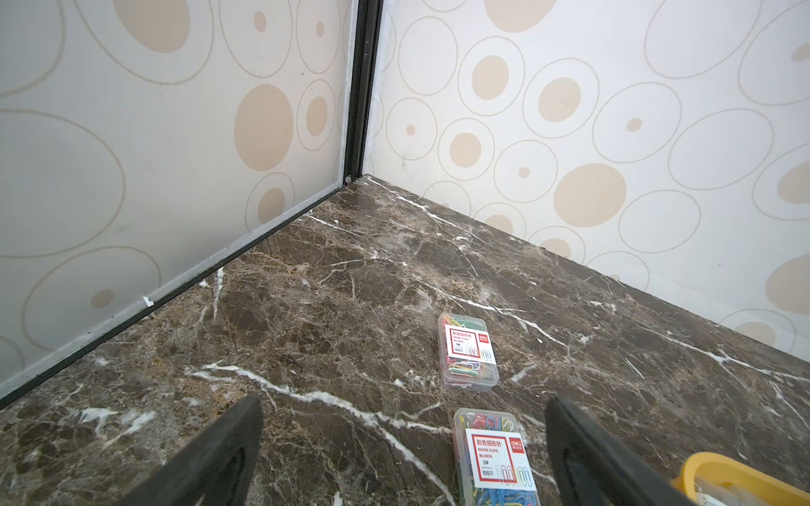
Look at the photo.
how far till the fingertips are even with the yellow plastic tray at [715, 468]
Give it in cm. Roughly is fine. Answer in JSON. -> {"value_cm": 5}
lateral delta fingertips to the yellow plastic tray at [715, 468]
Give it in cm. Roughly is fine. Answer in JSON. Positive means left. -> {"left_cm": -22}
